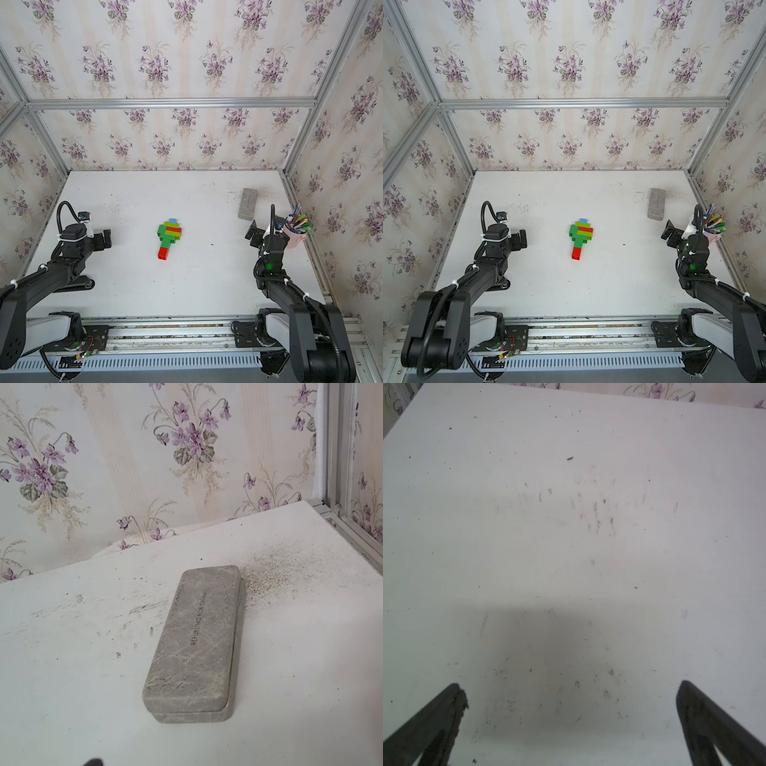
[request] Guess how far the spot at pixel (110, 672) is from the lens.
Options: 79 cm | 21 cm | 51 cm | 32 cm
[reply] 32 cm
[request] Guess how far the spot at pixel (88, 536) is from the lens.
Options: 114 cm | 26 cm | 55 cm
[reply] 55 cm
[request] Guess how far the spot at pixel (201, 385) is from the lens.
Options: 197 cm | 95 cm | 408 cm | 46 cm
[reply] 46 cm
[request] Guess how far the spot at pixel (357, 478) is from the lens.
Options: 71 cm | 48 cm
[reply] 48 cm
